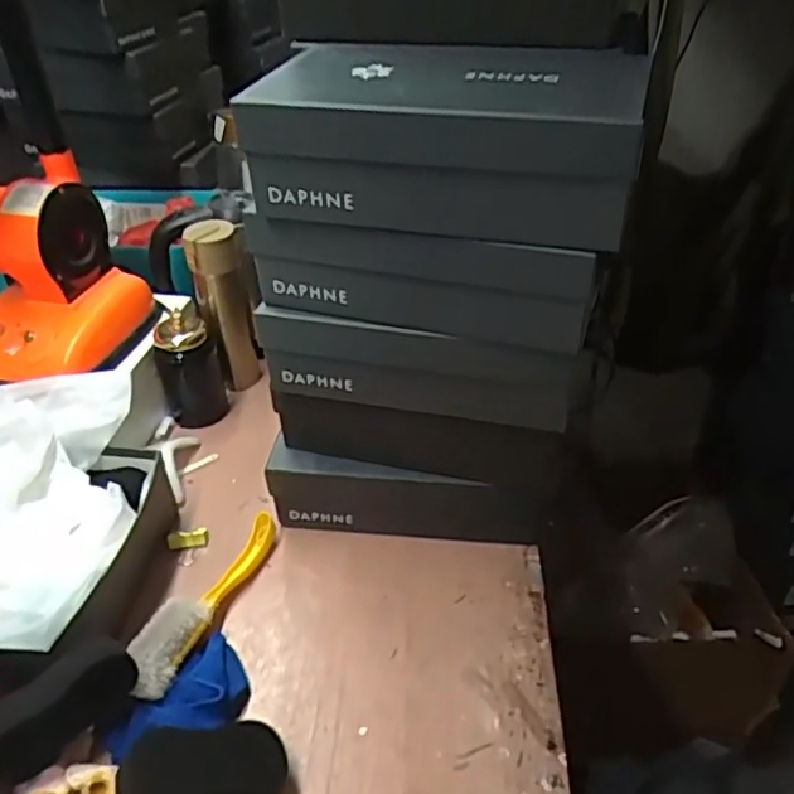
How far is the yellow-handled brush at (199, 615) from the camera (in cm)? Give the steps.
Edge pixels: (271, 513), (131, 695)
Physical span across the line of sight ≈ 23.5 cm
Span in pixels = √((271 - 131)² + (695 - 513)²) = 230 px
Focal length ≈ 730 px
Depth = focal length · physical span / span in pixels = 730 · 23.5 / 230 = 74.6 cm
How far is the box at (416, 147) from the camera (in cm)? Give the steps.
Edge pixels: (239, 141), (641, 149)
Physical span across the line of sight ≈ 32.3 cm
Span in pixels = √((641 - 239)² + (149 - 141)²) = 402 px
Depth = focal length · physical span / span in pixels = 730 · 32.3 / 402 = 58.7 cm
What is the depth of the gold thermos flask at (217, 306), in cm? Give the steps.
Edge pixels: (207, 220), (242, 391)
Physical span across the line of sight ≈ 23.9 cm
Span in pixels = √((242 - 207)² + (391 - 220)²) = 175 px
Depth = focal length · physical span / span in pixels = 730 · 23.9 / 175 = 99.7 cm
